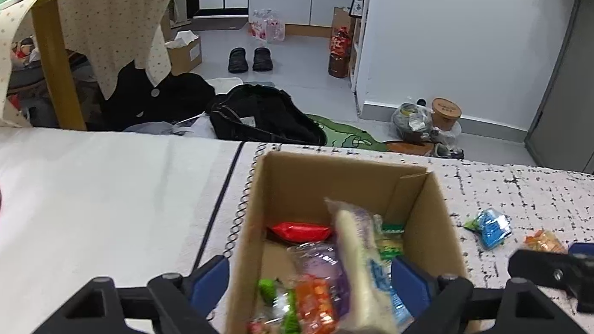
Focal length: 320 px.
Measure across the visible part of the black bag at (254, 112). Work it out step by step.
True span ≈ 34.8 cm
Opposite edges: (207, 110), (307, 116)
Span in pixels = √((307 - 207)² + (116 - 110)²) = 100 px
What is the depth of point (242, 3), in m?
2.574
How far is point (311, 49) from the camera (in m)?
2.031
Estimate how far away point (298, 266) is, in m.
0.283
